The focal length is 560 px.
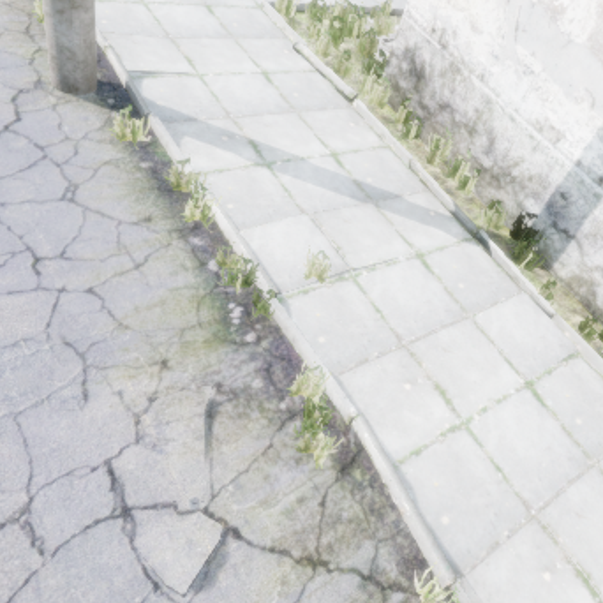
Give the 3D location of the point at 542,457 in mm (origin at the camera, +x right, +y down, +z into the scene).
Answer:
(2350, 1511, 5221)

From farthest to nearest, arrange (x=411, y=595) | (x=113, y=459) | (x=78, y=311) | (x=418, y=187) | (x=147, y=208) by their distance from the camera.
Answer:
(x=418, y=187) → (x=147, y=208) → (x=78, y=311) → (x=113, y=459) → (x=411, y=595)

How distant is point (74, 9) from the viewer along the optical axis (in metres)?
6.52

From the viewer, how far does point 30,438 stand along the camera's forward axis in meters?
4.58

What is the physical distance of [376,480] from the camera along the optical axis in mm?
4800

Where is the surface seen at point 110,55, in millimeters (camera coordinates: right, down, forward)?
(-2405, -3236, 7790)

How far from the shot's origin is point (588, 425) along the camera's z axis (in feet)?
18.3

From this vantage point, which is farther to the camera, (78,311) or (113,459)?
(78,311)

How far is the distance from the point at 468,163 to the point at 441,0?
225 cm

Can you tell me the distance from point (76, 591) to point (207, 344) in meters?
2.06

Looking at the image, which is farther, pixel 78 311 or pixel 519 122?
pixel 519 122

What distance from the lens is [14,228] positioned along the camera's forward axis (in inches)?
228

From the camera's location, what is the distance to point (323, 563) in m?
4.33

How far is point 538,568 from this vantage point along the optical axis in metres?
4.54

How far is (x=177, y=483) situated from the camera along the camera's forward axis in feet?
14.8

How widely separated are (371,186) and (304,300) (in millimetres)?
2321

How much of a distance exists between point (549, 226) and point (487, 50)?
2464 millimetres

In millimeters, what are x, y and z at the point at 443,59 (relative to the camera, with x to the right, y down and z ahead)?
(2037, -3463, 7621)

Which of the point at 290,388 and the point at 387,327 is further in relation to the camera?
the point at 387,327

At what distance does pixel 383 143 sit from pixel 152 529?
19.4ft

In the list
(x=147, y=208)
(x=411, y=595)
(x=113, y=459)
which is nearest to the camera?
(x=411, y=595)

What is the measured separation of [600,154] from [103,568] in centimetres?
614

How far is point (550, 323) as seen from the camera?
6.35 metres
